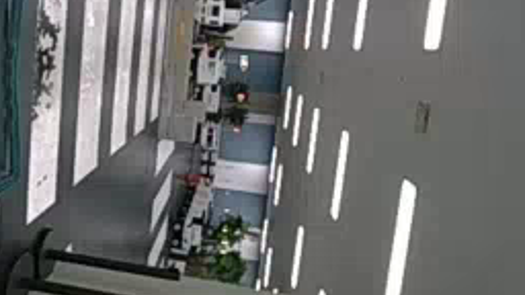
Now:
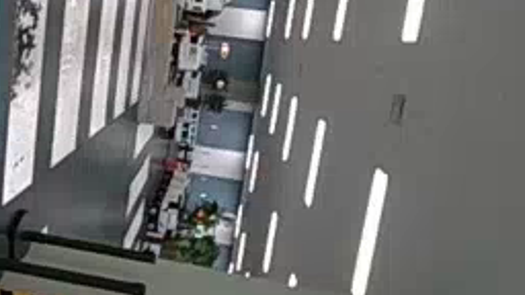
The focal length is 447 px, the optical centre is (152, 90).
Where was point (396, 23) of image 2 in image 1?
[418, 30]
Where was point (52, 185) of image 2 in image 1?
[75, 203]
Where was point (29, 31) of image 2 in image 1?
[49, 53]
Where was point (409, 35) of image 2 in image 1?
[431, 42]
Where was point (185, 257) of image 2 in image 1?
[211, 273]
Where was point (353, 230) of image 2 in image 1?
[383, 243]
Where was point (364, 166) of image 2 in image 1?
[391, 178]
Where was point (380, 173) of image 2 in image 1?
[408, 184]
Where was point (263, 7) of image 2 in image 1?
[281, 18]
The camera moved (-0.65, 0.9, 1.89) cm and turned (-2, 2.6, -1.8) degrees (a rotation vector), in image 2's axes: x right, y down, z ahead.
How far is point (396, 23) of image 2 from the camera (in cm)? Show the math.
Match in image 1: (418, 30)
Lens distortion: small
With the camera's turn undone = (418, 30) rotated by (2, -2.6, 1.8) degrees = (394, 24)
Parallax in x = 394 - 396 = -2 px, too small to triangulate
Depth ≈ 418.0 cm
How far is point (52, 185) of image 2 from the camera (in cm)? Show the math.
Match in image 1: (75, 203)
Lens distortion: small
With the camera's turn undone = (75, 203) rotated by (2, -2.6, 1.8) degrees = (51, 185)
Parallax in x = 51 - 52 = -1 px, too small to triangulate
Depth ≈ 338.3 cm
